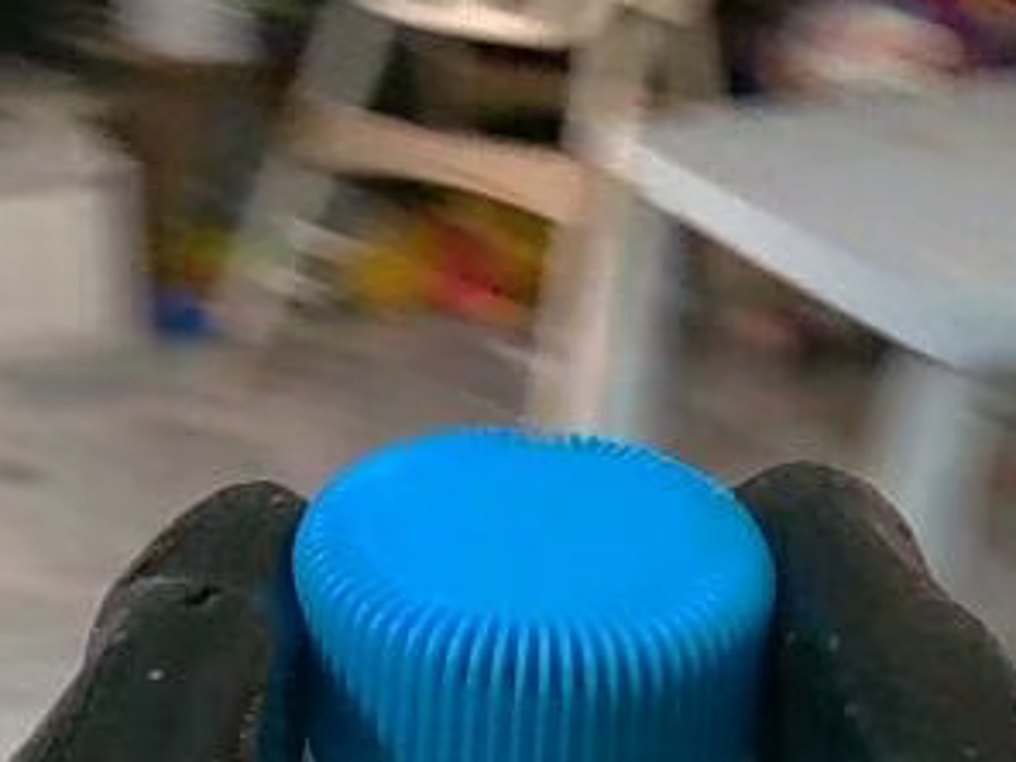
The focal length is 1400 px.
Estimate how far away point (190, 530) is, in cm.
9.0
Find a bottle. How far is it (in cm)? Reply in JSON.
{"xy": [461, 609], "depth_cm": 7.8}
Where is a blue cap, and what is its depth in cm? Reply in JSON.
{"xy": [537, 612], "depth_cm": 7.8}
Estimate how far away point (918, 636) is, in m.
0.075
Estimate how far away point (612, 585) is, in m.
0.080
